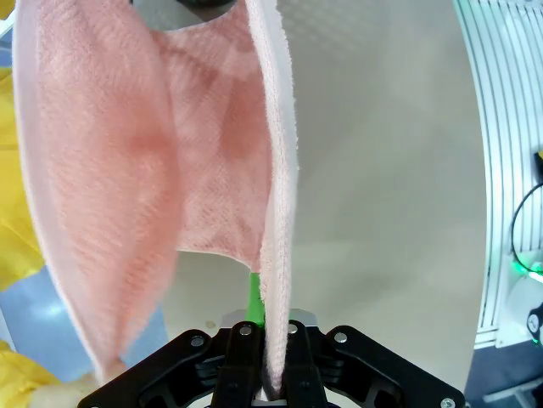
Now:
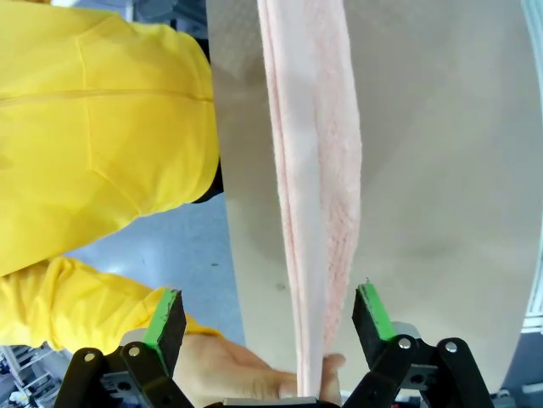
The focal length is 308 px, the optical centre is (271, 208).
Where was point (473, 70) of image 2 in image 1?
[404, 87]
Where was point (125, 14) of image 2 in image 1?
hidden
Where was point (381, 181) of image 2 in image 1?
[307, 209]
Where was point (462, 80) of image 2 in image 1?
[392, 98]
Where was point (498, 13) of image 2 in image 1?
[432, 27]
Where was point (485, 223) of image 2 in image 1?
[423, 245]
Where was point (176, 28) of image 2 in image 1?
hidden
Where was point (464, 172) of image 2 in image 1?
[397, 194]
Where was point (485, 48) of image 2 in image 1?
[417, 64]
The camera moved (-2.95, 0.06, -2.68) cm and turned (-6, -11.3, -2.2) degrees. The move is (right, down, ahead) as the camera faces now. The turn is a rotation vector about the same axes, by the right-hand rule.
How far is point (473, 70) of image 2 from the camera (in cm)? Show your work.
Match in image 1: (404, 87)
Lens distortion: too large to triangulate
Depth by eye ≈ 37.6 cm
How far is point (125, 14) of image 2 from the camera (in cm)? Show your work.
Match in image 1: hidden, so can't triangulate
Depth by eye ≈ 162.1 cm
